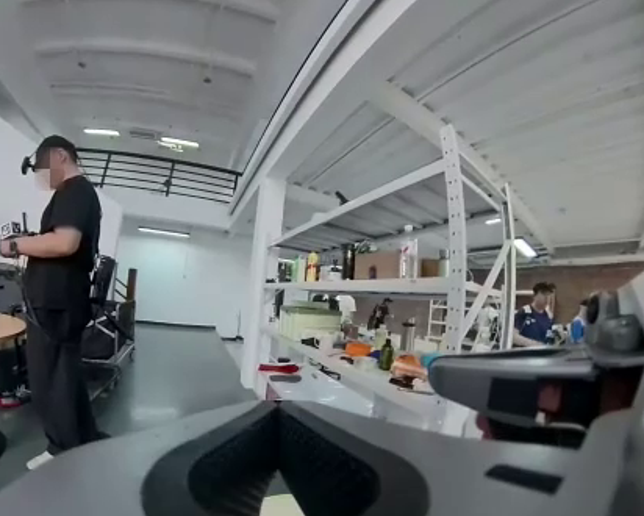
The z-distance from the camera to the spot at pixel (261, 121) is 4.6 metres.
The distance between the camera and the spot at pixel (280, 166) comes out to 2.2 metres.
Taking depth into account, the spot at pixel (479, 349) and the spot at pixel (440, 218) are 0.7 metres apart.
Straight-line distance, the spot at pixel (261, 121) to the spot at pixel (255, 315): 4.3 metres.
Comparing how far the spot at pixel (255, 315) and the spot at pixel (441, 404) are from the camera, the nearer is the spot at pixel (441, 404).
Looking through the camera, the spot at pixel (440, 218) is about 1.3 metres away.
